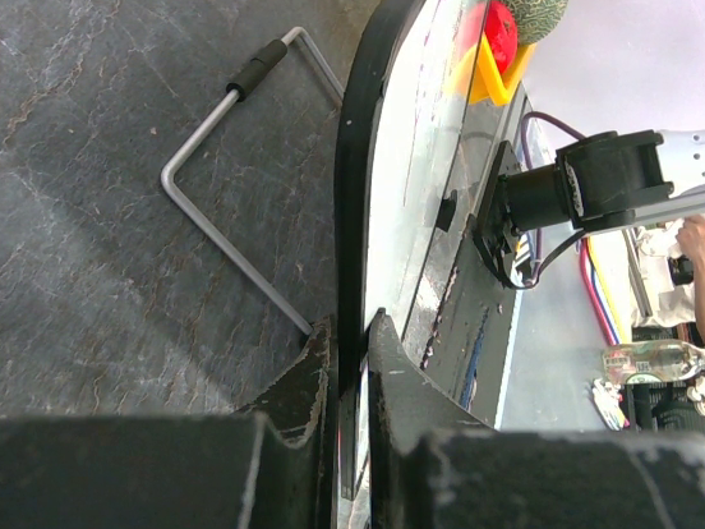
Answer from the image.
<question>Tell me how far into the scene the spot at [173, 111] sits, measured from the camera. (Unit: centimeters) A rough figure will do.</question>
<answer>I'd estimate 21 cm.</answer>
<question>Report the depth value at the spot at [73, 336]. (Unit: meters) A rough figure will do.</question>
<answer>Approximately 0.16 m.</answer>
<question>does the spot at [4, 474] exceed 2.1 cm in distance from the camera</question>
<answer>Yes.</answer>
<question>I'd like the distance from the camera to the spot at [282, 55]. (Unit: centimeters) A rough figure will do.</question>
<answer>28 cm, roughly.</answer>
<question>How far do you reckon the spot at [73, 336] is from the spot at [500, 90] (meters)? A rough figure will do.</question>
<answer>About 0.37 m.</answer>
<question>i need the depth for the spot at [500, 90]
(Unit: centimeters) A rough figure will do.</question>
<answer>Around 42 cm.</answer>
